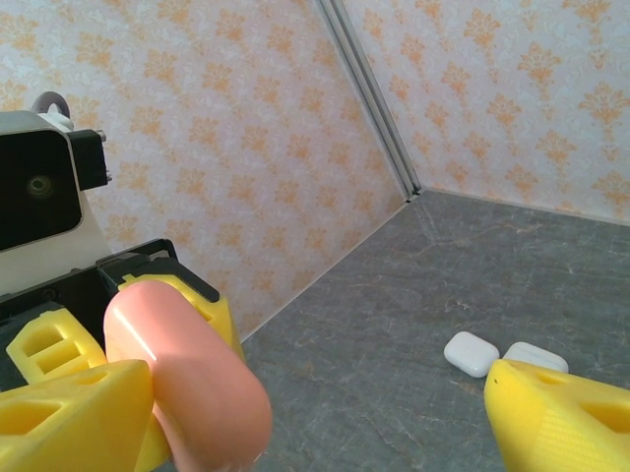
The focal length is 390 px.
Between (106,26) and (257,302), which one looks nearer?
(106,26)

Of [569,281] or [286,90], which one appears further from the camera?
[286,90]

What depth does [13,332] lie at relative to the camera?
120mm

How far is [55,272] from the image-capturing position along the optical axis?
15.8 cm

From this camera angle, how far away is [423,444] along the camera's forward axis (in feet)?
1.33

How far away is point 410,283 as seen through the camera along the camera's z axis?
62.0 centimetres

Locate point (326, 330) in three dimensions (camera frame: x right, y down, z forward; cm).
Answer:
(1.2, 16.1, 62.9)

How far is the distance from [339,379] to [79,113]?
0.56 m

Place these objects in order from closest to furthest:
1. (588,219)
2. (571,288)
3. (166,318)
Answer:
(166,318) < (571,288) < (588,219)

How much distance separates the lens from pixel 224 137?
70.8 cm

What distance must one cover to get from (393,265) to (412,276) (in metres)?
0.06

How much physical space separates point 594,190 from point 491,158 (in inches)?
6.59

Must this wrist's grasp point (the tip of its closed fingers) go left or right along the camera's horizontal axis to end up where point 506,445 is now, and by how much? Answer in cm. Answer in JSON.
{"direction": "right", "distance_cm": 4.1}

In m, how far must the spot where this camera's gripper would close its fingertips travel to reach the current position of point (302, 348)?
0.55

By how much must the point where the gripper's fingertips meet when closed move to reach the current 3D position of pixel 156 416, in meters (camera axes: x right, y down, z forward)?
(-0.042, 0.012, 0.005)

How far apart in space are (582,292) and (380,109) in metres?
0.52

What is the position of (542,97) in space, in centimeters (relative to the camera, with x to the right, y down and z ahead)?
(30.6, -18.5, 52.1)

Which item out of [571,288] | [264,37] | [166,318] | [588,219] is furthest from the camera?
[264,37]

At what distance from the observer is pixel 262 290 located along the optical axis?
809mm

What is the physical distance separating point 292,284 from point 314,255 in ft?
0.26

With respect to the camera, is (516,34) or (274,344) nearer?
(516,34)

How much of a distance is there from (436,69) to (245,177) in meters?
0.39

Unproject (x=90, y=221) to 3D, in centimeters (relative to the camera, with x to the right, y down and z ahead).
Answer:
(-9.8, -0.5, 16.4)

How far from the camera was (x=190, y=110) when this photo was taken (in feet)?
2.20

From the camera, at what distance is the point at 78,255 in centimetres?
16.4

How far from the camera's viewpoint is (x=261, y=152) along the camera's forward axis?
74.5 cm

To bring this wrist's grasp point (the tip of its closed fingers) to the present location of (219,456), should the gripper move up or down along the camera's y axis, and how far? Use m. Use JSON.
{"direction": "down", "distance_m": 0.017}
